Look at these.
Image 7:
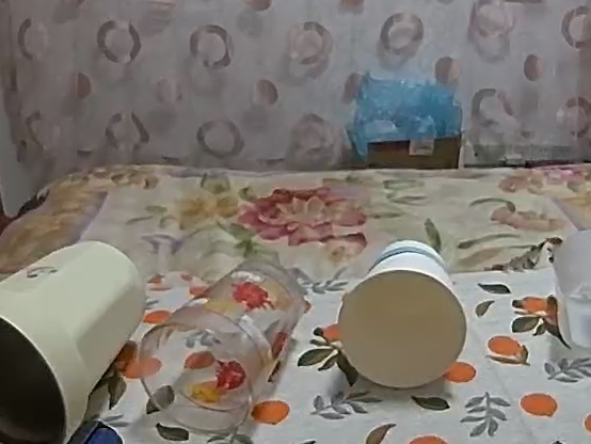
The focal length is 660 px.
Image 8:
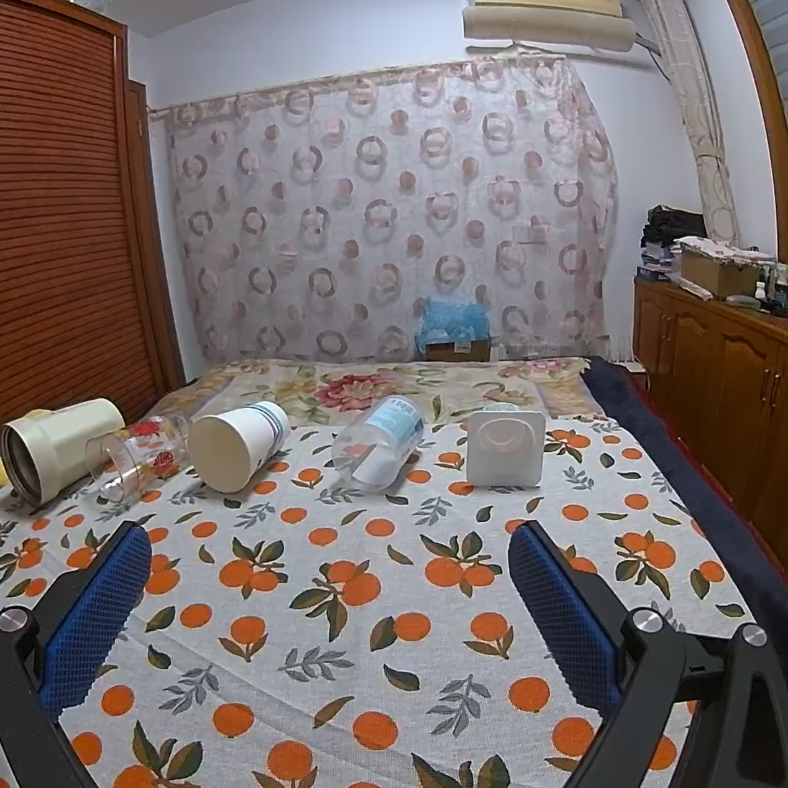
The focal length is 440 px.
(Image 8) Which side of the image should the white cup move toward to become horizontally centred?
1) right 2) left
1) right
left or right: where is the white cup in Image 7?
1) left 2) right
2) right
